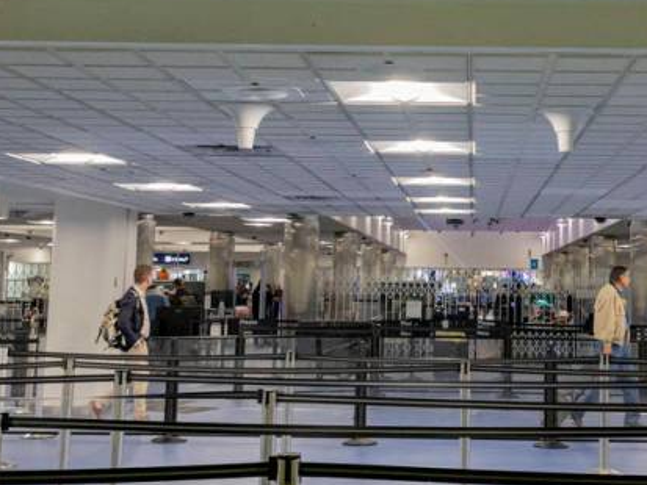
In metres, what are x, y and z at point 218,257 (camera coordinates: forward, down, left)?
(38.61, 0.50, 3.79)

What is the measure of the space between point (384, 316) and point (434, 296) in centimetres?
206

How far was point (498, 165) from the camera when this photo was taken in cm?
1268

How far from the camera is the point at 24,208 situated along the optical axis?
23.3 metres

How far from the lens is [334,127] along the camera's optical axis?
915 centimetres

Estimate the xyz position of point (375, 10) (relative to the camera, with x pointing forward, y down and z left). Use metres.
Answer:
(5.08, -1.19, -0.26)

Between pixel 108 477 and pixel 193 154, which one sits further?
pixel 193 154

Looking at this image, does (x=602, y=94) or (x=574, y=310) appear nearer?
(x=602, y=94)

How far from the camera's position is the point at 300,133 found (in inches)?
380

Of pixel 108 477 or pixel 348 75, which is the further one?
pixel 348 75

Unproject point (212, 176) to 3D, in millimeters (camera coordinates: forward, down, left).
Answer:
(13958, -918, 1471)

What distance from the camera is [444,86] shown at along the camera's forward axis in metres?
6.94

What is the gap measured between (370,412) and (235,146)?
5038mm

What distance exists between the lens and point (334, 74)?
21.2 ft

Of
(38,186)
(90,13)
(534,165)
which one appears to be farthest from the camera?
(38,186)

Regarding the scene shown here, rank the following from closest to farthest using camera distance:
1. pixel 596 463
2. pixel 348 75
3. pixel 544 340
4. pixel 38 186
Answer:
pixel 348 75, pixel 596 463, pixel 38 186, pixel 544 340

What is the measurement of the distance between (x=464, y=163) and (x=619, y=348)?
5267 mm

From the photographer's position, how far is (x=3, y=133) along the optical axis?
9.72 m

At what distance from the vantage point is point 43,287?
4135cm

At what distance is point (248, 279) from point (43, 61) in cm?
4142

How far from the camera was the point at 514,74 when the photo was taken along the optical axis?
244 inches

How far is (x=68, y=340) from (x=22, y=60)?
1332cm

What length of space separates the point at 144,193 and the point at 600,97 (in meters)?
11.2
